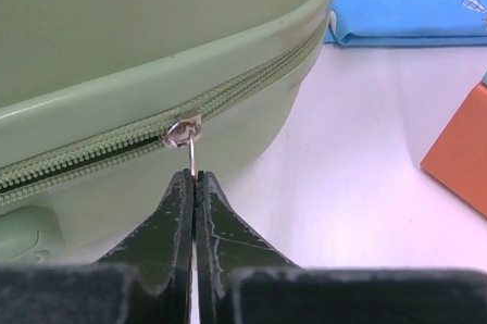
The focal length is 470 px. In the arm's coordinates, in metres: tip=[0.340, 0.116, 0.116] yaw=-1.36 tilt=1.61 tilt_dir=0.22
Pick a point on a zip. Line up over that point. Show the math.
Zip: pixel (130, 141)
Going straight down, the gripper lands at: (181, 307)
Offset right in the picture ≈ -0.021 m
Offset up in the picture ≈ 0.007 m
Picture right, in the arm's axes = (cos(yaw), sin(yaw)) = (cos(-1.36), sin(-1.36)) = (0.209, -0.978)
Picture up, in the arm's axes = (-sin(yaw), cos(yaw)) = (0.978, 0.209)
Move = offset right × picture right + offset up × picture up = -0.021 × (0.209, -0.978) + 0.007 × (0.978, 0.209) = (0.002, 0.022) m
New position = tip + move = (0.340, 0.116) + (0.002, 0.022) = (0.342, 0.138) m
Length of the move = √(0.002² + 0.022²) = 0.022 m
Lined up before the move (within 0.02 m)? 0.022 ≥ 0.02, so no
